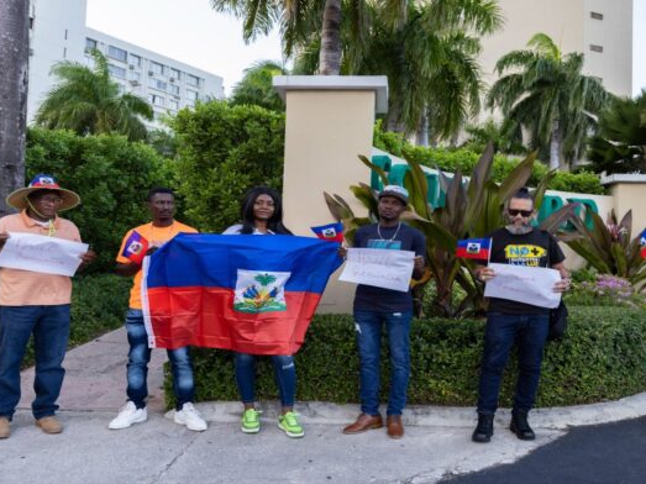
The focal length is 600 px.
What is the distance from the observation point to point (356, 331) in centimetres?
441

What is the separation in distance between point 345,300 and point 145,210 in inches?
255

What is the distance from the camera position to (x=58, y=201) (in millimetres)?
4560

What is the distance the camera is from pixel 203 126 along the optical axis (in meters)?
7.65

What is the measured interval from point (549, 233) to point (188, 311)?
108 inches

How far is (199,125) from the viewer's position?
763cm

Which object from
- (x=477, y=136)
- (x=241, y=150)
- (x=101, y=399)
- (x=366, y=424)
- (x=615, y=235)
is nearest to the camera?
(x=366, y=424)

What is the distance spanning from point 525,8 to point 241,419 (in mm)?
40966

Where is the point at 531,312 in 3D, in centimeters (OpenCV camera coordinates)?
(147, 50, 411)

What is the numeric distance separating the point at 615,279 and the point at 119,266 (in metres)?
6.15

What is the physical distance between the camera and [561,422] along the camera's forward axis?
4.53 meters

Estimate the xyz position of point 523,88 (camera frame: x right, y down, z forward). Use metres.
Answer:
(10.41, -8.00, 30.40)

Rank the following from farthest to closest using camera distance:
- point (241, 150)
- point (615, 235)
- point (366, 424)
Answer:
point (615, 235) → point (241, 150) → point (366, 424)

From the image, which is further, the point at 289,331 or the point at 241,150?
the point at 241,150

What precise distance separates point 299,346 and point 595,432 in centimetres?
234

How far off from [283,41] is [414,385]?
1230 centimetres

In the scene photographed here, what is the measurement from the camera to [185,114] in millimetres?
7672

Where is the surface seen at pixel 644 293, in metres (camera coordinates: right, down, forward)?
(4.58, 0.73, 8.23)

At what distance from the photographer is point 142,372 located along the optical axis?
454 centimetres

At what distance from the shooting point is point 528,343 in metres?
4.15

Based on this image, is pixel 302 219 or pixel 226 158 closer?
pixel 302 219

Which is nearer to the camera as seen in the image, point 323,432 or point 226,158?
point 323,432

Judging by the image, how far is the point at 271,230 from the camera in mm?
4573
